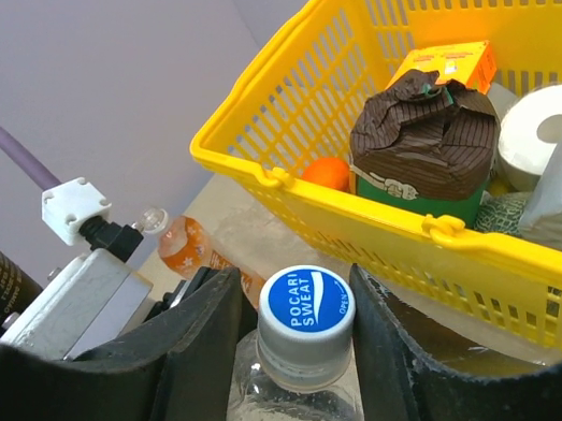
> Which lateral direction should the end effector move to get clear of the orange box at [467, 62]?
left
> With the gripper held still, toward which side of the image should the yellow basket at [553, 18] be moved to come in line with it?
left
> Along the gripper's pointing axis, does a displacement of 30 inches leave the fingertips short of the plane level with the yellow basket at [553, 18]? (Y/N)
N
